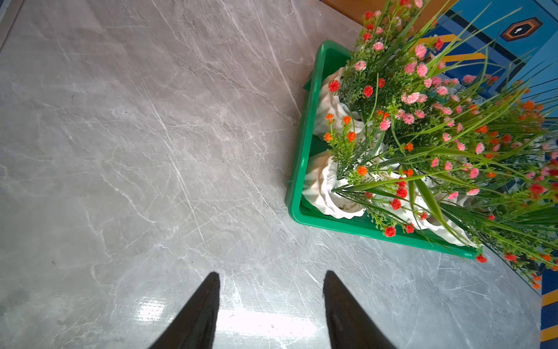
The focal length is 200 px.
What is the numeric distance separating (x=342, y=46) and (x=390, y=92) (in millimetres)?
130

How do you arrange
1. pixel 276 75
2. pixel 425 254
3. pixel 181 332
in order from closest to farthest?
pixel 181 332, pixel 276 75, pixel 425 254

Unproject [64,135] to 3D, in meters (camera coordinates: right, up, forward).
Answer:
(-0.250, 0.041, 0.234)

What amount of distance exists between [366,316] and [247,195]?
0.237m

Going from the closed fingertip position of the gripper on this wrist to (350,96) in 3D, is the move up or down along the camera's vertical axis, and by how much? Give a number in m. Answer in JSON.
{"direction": "up", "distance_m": 0.129}

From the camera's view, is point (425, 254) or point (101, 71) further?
point (425, 254)

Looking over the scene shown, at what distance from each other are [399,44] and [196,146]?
0.262 meters

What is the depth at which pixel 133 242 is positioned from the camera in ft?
0.808

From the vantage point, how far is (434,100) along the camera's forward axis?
0.209 metres

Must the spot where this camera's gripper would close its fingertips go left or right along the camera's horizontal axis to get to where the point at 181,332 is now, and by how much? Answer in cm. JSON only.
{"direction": "left", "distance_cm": 2.8}

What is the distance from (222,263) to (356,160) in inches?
8.58

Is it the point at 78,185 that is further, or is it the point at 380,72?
the point at 78,185

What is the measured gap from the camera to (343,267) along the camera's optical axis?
331 millimetres

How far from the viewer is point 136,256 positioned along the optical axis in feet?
0.808

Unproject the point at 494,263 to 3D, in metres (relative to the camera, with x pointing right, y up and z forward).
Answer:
(0.504, -0.197, 0.445)

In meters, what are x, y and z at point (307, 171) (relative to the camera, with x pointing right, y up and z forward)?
(0.046, 0.000, 0.271)

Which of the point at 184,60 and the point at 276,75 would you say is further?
the point at 276,75

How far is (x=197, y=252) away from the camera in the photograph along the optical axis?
0.876 ft

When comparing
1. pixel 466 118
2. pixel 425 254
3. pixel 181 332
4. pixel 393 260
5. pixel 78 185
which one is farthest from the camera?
pixel 425 254

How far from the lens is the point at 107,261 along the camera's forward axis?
0.778 feet

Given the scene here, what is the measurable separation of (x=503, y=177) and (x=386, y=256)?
0.650 ft

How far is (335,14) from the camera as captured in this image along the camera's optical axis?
376 millimetres

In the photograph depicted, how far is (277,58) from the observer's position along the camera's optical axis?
325 mm

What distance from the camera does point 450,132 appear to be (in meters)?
0.202

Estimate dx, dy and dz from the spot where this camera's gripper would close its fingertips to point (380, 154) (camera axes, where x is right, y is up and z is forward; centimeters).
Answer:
(11.4, 6.8, 11.3)

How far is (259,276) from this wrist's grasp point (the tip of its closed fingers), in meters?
0.216

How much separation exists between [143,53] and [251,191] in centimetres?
23.1
